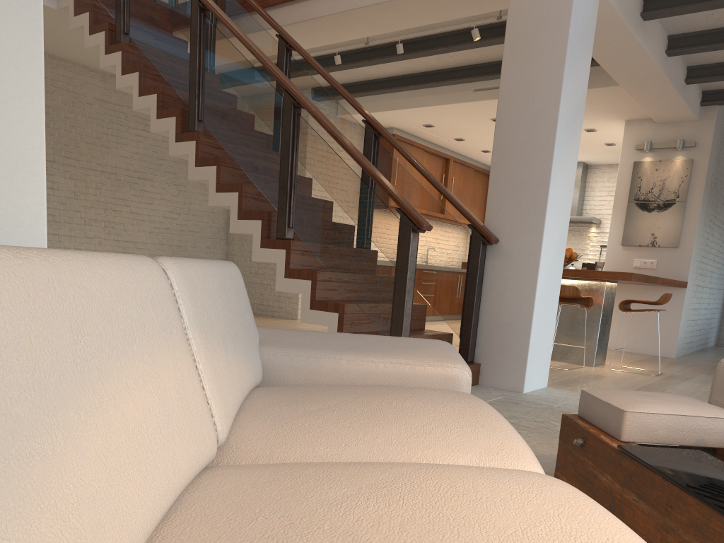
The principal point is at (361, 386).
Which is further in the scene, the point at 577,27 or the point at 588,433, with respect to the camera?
the point at 577,27

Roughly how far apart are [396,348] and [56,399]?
5.23ft

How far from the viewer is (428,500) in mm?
898

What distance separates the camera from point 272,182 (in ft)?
14.0

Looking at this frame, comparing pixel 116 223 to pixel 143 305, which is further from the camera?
pixel 116 223

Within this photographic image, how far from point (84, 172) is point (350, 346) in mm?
6751

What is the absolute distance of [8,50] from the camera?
1.43 metres

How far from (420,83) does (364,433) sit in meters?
6.91

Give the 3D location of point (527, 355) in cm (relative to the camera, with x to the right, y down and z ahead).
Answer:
(115, -21, 426)

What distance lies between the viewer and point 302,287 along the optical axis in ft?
13.5

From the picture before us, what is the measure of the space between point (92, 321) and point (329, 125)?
11.6ft

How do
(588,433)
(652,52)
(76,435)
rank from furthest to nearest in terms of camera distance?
(652,52) → (588,433) → (76,435)

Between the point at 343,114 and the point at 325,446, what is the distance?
171 inches

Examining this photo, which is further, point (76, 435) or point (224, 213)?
point (224, 213)

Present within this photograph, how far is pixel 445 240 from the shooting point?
450cm

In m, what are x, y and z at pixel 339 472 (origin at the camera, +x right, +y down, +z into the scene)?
(-0.04, 0.15, 1.04)

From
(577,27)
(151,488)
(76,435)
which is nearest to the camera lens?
(76,435)

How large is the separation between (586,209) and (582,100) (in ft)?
22.5

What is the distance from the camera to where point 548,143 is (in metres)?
4.03

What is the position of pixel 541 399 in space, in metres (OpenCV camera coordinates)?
(1.21, 0.09, 4.15)

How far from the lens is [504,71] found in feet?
13.6

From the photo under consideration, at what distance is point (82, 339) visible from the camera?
684 mm

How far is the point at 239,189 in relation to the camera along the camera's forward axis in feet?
14.4
